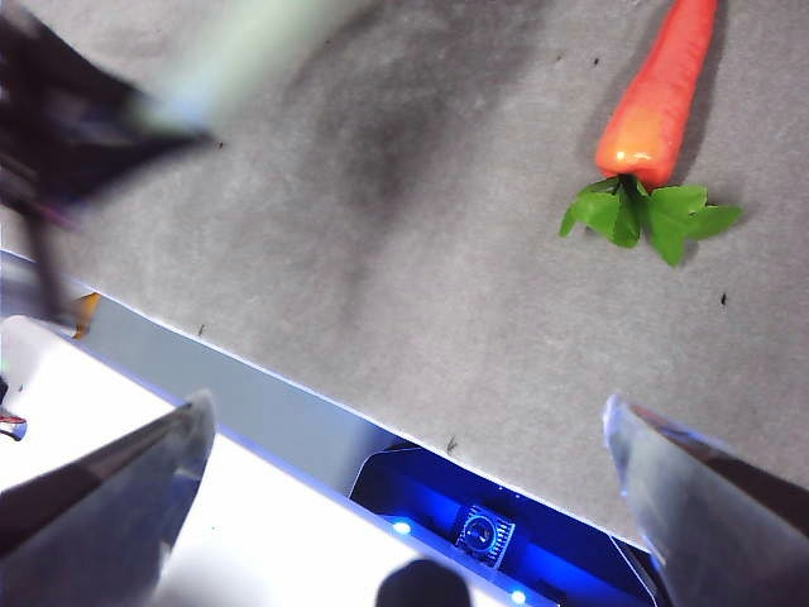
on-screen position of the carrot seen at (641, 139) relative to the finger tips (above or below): above
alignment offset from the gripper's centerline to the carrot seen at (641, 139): 116 millimeters right, then 44 millimeters up
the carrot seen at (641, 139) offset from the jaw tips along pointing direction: 186 millimeters
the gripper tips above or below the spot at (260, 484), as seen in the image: above
